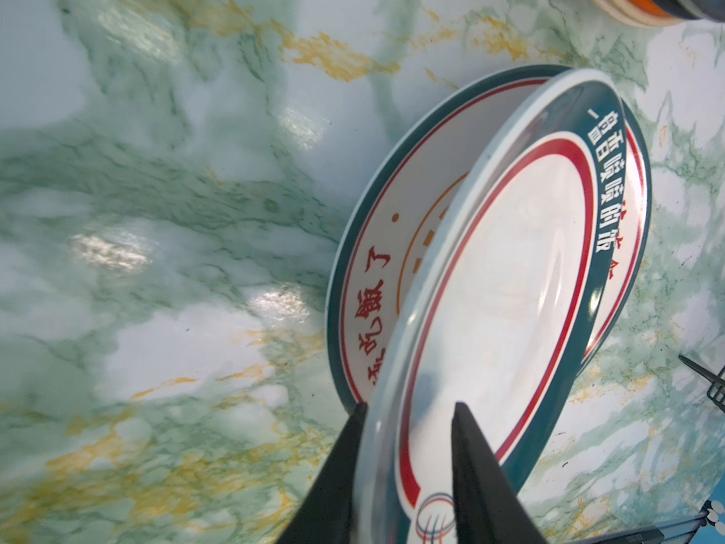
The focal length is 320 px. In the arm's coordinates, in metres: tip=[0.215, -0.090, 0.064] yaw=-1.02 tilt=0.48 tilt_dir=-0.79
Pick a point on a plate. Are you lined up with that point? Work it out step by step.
Plate: pixel (510, 225)
Spot straight below the gripper: (350, 321)
Gap right in the picture ≈ 0.060 m
Gap up in the picture ≈ 0.040 m
Picture right, in the arm's axes = (cos(yaw), sin(yaw)) = (cos(-1.02), sin(-1.02)) = (0.523, -0.852)
Picture up, in the arm's axes = (-sin(yaw), cos(yaw)) = (0.852, 0.523)
Move = gap right × picture right + gap up × picture up = 0.060 × (0.523, -0.852) + 0.040 × (0.852, 0.523) = (0.065, -0.030) m
New position = tip + move = (0.215, -0.090) + (0.065, -0.030) = (0.280, -0.120) m
Distance to move = √(0.065² + (-0.030)²) = 0.072 m
Lined up (within 0.02 m)? 0.072 ≥ 0.02, so no
